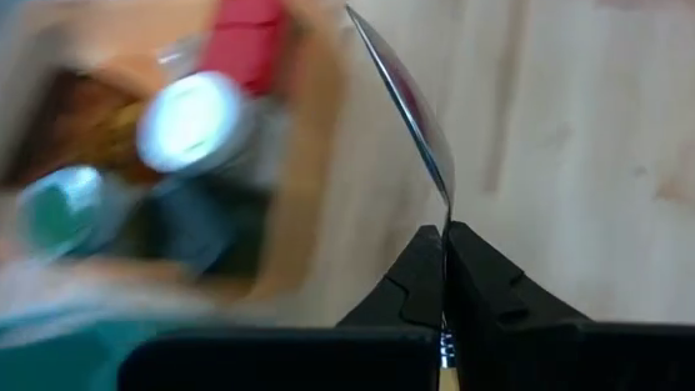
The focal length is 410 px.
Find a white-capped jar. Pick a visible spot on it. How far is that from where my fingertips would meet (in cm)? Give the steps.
Where the fingertips would meet: pixel (437, 240), depth ≈ 11.0 cm
White-capped jar: pixel (190, 123), depth ≈ 18.1 cm
Forward = object depth - fingertip depth = 18.1 - 11.0 = 7.1 cm
Right of the fingertips ≈ -10.4 cm
Down from the fingertips ≈ -4.0 cm
Distance = √(forward² + right² + down²) = √(7.1² + (-10.4)² + (-4.0)²) = 13.2 cm
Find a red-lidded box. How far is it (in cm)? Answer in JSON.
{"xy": [250, 23], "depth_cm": 21.9}
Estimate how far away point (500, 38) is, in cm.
27.4
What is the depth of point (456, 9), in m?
0.287
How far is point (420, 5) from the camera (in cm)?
29.4
